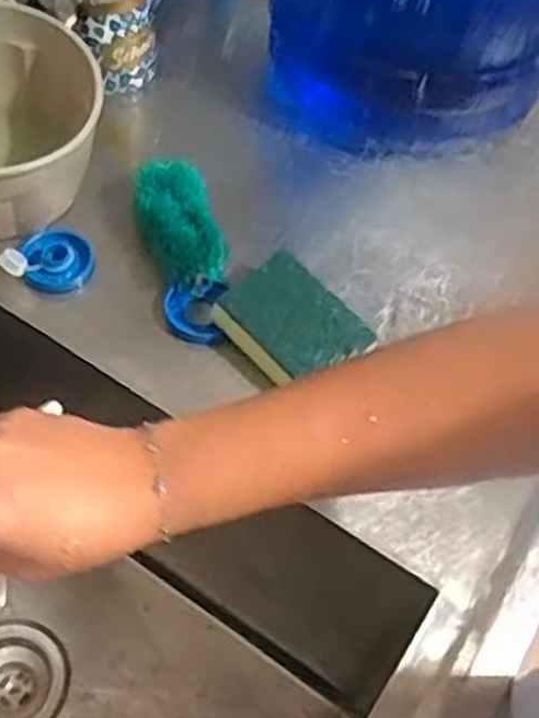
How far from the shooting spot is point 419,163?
2.474 ft

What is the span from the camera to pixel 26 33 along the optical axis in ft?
2.19

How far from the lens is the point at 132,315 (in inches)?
25.35

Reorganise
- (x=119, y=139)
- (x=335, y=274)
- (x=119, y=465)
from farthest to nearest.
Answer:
(x=119, y=139) > (x=335, y=274) > (x=119, y=465)

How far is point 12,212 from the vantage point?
628mm

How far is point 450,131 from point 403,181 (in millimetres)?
55

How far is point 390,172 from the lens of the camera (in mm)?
752

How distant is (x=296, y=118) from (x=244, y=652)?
1.702ft

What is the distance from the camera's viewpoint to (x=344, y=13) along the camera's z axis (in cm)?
66.0

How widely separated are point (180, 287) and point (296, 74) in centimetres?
23.6

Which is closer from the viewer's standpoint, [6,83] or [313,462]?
[313,462]

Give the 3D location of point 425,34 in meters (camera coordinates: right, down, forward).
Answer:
(0.114, -0.242, 0.647)

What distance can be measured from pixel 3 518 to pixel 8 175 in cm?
32.2

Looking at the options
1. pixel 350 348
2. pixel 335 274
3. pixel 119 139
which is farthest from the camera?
pixel 119 139

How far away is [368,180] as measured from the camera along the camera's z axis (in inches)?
29.36

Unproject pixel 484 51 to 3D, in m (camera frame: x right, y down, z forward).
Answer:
(0.162, -0.235, 0.667)

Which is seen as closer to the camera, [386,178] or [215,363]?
[215,363]

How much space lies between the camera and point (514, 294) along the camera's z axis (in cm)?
70.4

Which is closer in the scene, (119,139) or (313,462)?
(313,462)

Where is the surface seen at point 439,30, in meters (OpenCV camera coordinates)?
(0.124, -0.244, 0.643)

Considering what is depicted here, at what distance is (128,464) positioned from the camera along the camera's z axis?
383 mm

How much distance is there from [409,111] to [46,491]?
1.606ft

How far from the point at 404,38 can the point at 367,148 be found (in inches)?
4.43
